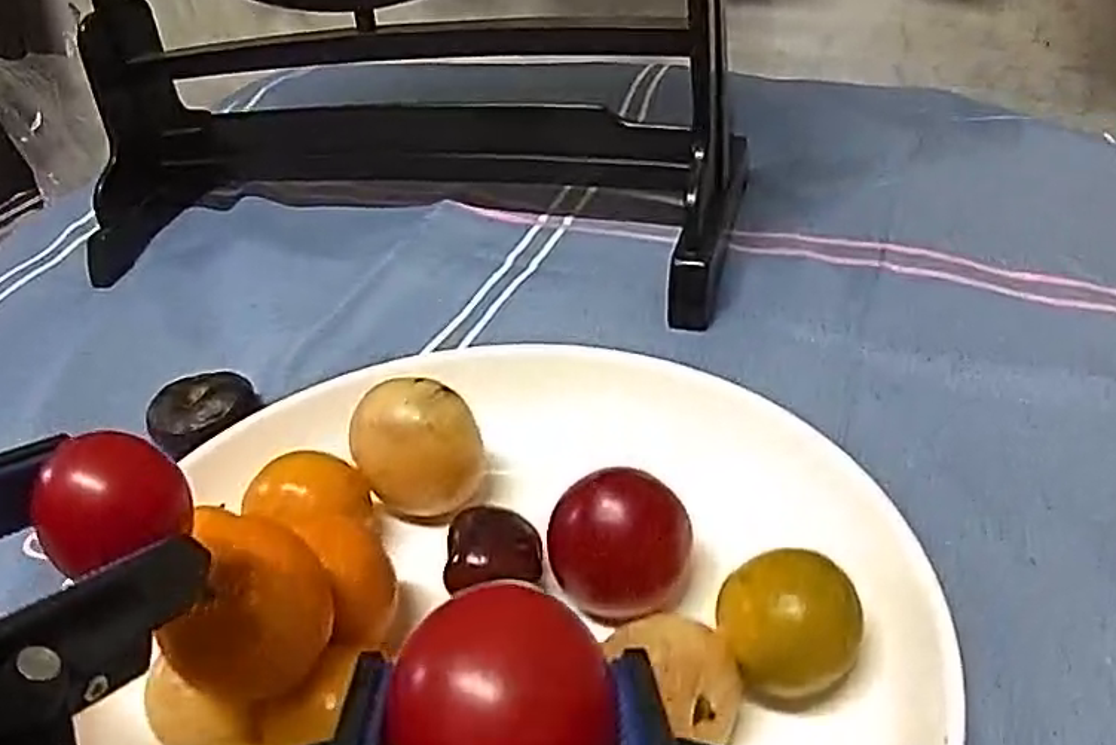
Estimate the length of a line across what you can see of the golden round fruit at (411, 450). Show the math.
Actual size ≈ 3.8 cm
Edge pixels: (367, 478), (471, 415)
Size in pixels = √((471 - 367)² + (478 - 415)²) = 122 px
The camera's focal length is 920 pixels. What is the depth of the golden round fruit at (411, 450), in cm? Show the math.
Distance from the camera = focal length · actual size / size in pixels = 920 · 3.8 / 122 = 28.7 cm
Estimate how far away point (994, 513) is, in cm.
26.3
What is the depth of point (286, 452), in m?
0.28
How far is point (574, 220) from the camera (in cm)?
45.3
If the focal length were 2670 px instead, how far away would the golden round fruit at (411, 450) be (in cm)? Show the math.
Distance from the camera = focal length · actual size / size in pixels = 2670 · 3.8 / 122 = 83.2 cm
